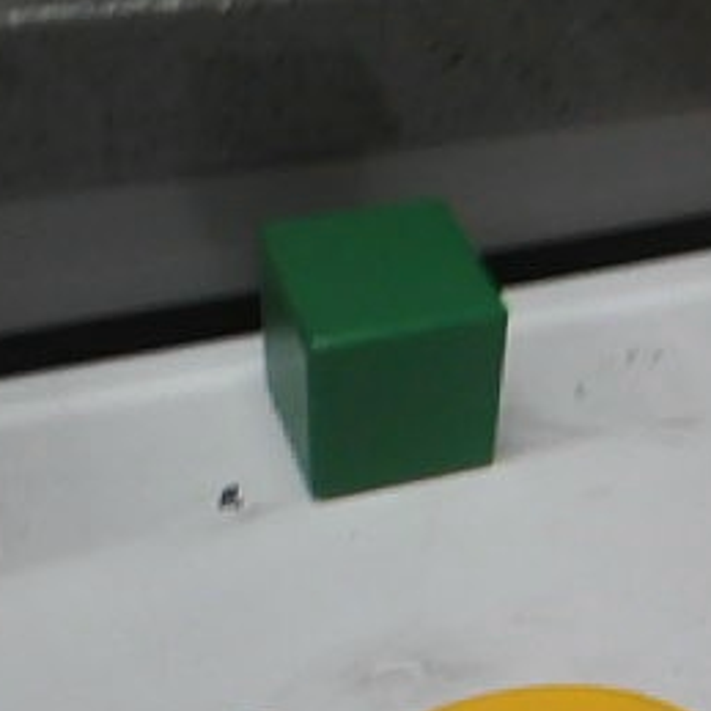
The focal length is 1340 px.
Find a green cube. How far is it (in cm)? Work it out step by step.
Position in the image: (380, 300)
Edge pixels: (365, 208), (406, 480)
Size in pixels = √((406 − 365)² + (480 − 208)²) = 275 px
Real size ≈ 6.7 cm
Distance = focal length × real size / size in pixels = 1340 × 6.7 / 275 = 32.6 cm
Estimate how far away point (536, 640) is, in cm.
31.0
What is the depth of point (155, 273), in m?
0.349
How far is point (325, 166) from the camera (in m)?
0.342
